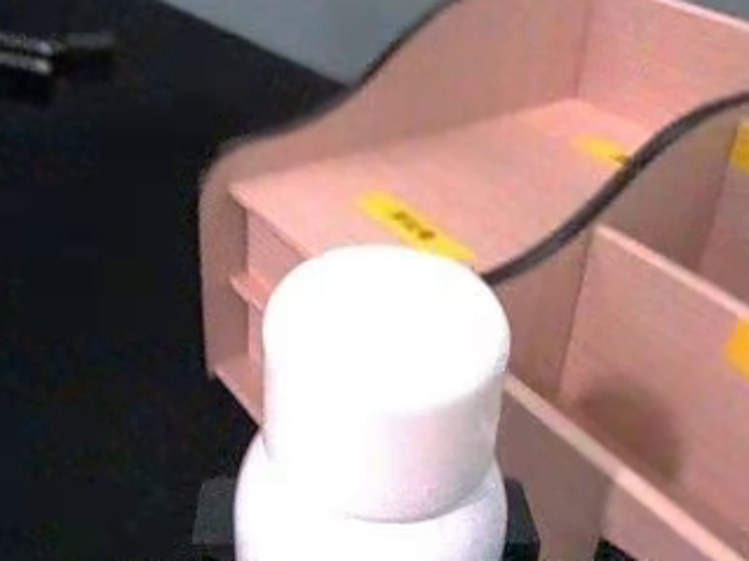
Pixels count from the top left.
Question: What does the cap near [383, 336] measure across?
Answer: approx. 3.1cm

